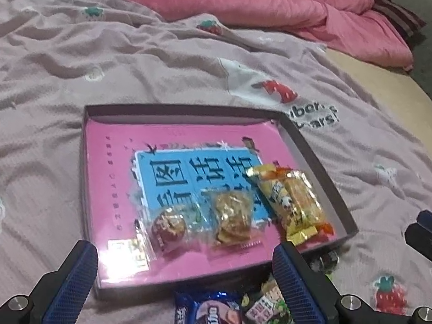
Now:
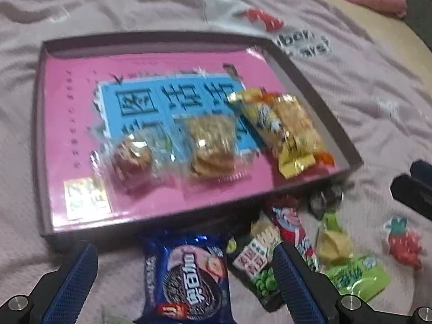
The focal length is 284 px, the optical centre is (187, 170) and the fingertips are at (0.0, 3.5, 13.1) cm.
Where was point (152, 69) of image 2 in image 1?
[181, 140]
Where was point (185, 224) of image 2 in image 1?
[209, 282]
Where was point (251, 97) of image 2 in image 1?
[266, 173]
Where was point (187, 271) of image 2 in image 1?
[211, 320]
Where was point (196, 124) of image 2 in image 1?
[221, 199]
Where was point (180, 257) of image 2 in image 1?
[206, 309]
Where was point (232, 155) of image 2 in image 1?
[249, 227]
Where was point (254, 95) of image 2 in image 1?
[269, 171]
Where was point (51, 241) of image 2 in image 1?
[98, 292]
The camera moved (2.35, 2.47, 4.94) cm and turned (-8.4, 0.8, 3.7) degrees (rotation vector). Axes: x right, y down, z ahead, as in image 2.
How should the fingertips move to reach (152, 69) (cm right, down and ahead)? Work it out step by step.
Match in image 1: (181, 140)
Lens distortion: too large to triangulate
Depth by eye ≈ 30.8 cm
Right of the camera ≈ -4.1 cm
Down from the camera ≈ -11.5 cm
Offset = (right, down, depth) - fingertips = (-4.1, -11.5, 30.8) - (0.0, 3.5, 13.1) = (-4.1, -15.0, 17.7) cm
Between the fingers? no
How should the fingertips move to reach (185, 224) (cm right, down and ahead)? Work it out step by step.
Match in image 1: (209, 282)
Lens distortion: too large to triangulate
Depth by eye ≈ 20.4 cm
Right of the camera = (x - centre x) × depth / focal length = (185 - 187) × 20.4 / 284 = -0.1 cm
Down from the camera = (y - centre y) × depth / focal length = (224 - 170) × 20.4 / 284 = 3.9 cm
Offset = (right, down, depth) - fingertips = (-0.1, 3.9, 20.4) - (0.0, 3.5, 13.1) = (-0.1, 0.4, 7.3) cm
Between the fingers? no
